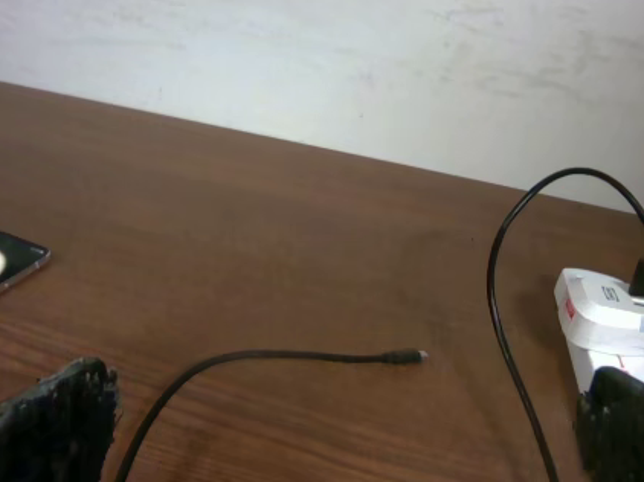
Input: Does the charger located at (325, 356) lie left or right of the jaws? Answer in JSON.
Output: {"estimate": "left"}
Input: Along the approach vector, what's the offset from the TCP to the charger located at (325, 356) in cm? Answer in JSON.
Output: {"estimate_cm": 18.7}
